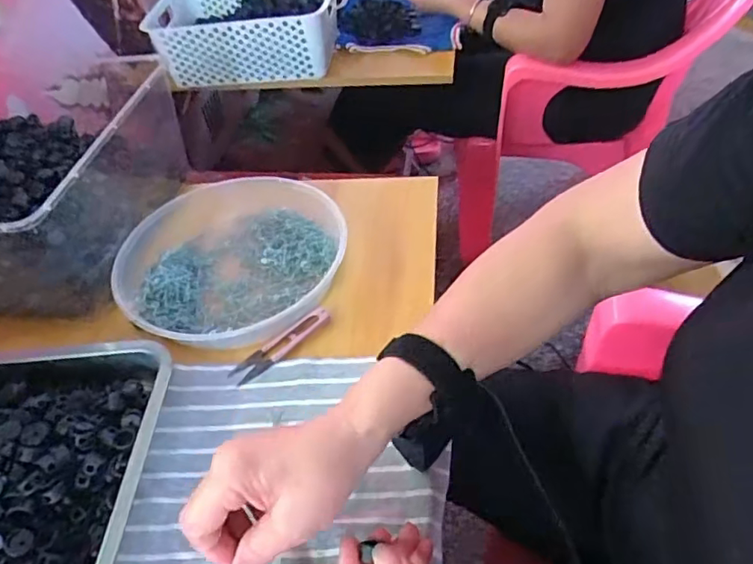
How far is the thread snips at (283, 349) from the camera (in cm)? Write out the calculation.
Endpoints: (230, 376), (325, 309)
Physical size ≈ 10.6 cm
Apparent size = √((325 − 230)² + (376 − 309)²) = 116 px
Focal length ≈ 570 px
Distance = focal length × physical size / apparent size = 570 × 10.6 / 116 = 52.1 cm
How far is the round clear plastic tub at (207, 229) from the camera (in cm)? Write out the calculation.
Endpoints: (114, 261), (342, 261)
Physical size ≈ 23.2 cm
Apparent size = 342 − 114 = 228 px
Distance = focal length × physical size / apparent size = 570 × 23.2 / 228 = 58.0 cm
